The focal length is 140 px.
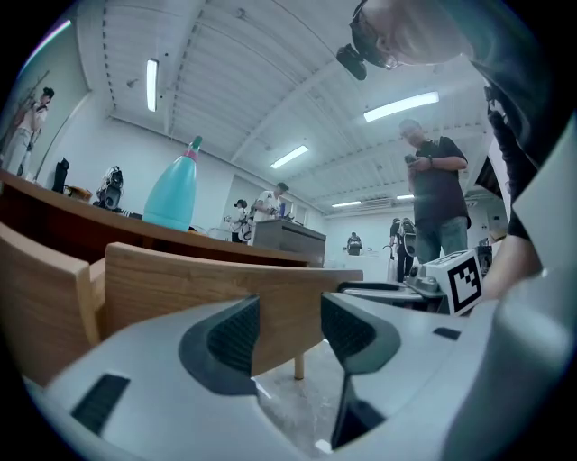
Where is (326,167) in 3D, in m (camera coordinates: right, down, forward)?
(0.938, -1.552, 3.172)

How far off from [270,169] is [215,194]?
1.744 metres

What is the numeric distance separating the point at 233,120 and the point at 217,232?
2376 mm

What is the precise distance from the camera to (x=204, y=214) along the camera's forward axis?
2983mm

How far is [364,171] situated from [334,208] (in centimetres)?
240.8

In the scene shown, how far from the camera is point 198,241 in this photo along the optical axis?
0.488 ft

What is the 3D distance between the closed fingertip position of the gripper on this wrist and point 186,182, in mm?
222

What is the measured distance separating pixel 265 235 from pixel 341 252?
483.9 cm

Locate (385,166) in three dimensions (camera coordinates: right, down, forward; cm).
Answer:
(234.3, -153.4, 274.4)

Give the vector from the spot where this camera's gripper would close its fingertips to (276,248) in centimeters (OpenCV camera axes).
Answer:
(-11.8, 11.0, 102.9)

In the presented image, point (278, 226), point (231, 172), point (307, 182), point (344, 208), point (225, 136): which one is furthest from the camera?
point (344, 208)

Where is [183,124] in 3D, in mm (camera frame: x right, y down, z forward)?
(-2383, -2353, 2141)

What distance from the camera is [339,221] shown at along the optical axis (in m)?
5.660

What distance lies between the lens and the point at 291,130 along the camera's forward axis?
2335mm

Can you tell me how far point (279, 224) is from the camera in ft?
3.839

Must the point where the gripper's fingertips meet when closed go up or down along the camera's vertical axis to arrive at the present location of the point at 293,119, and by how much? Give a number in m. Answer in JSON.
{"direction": "up", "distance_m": 2.051}

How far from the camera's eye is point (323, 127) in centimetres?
215.7

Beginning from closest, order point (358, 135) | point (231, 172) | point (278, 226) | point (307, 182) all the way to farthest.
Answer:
1. point (278, 226)
2. point (358, 135)
3. point (231, 172)
4. point (307, 182)

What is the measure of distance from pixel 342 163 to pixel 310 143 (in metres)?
0.865

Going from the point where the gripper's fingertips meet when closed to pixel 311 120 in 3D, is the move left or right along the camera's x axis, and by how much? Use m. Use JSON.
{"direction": "right", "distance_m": 0.389}

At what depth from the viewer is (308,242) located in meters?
1.395

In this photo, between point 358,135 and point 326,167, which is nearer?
point 358,135

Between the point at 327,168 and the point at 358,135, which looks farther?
the point at 327,168

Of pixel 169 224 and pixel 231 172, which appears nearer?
pixel 169 224

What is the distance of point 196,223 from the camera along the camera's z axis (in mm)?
2842

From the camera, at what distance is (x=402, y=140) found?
6.129 ft

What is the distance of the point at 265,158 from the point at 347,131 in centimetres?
211.9
